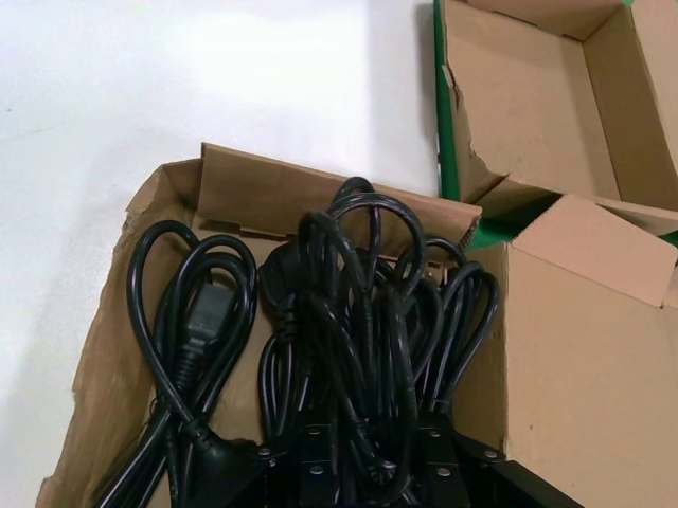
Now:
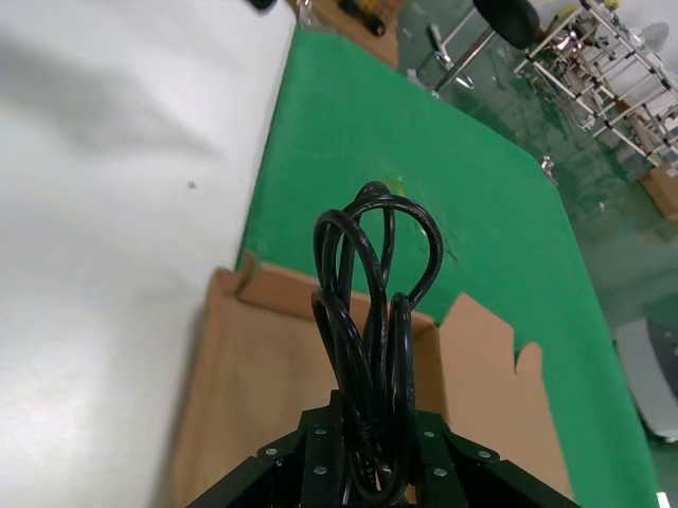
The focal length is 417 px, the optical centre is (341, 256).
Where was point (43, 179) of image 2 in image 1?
out of view
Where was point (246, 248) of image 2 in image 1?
out of view
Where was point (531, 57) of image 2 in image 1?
out of view
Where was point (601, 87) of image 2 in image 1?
out of view
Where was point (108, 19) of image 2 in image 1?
out of view
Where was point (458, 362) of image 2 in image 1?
[650, 35]
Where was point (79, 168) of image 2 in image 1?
out of view
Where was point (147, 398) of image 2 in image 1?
[399, 60]
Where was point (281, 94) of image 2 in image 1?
out of view
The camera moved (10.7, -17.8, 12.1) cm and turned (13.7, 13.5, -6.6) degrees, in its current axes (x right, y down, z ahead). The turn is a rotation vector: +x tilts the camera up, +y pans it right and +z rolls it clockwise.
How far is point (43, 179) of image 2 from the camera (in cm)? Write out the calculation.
Match in image 1: out of view, so can't triangulate
Depth by eye ~ 32.0 cm
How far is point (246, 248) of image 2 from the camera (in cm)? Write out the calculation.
Match in image 1: out of view, so can't triangulate
Depth by eye ~ 37.9 cm
